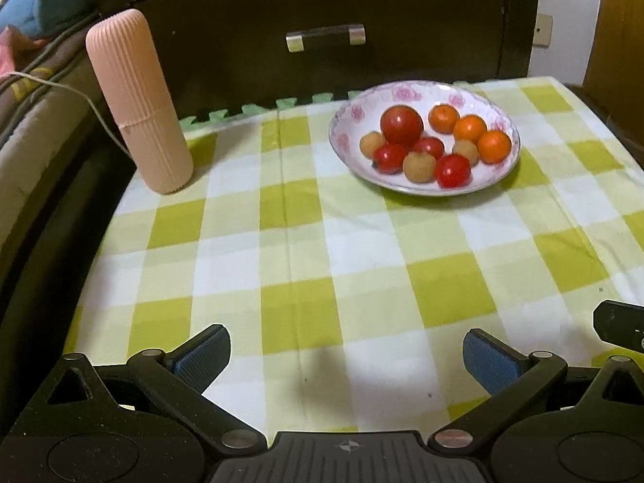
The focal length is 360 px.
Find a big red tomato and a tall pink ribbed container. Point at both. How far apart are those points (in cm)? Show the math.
Big red tomato: at (399, 122), depth ≈ 32.6 cm
Tall pink ribbed container: at (119, 45), depth ≈ 21.7 cm
Gap in the image plane ≈ 23.8 cm
Depth gap = 32.6 - 21.7 = 10.9 cm
Distance = √(gap in the image plane² + depth gap²) = √(23.8² + 10.9²) = 26.2 cm
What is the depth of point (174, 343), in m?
0.243
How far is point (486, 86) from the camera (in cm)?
42.1
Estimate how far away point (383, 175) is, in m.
0.326
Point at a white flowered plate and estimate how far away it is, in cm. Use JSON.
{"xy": [359, 115], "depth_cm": 37.1}
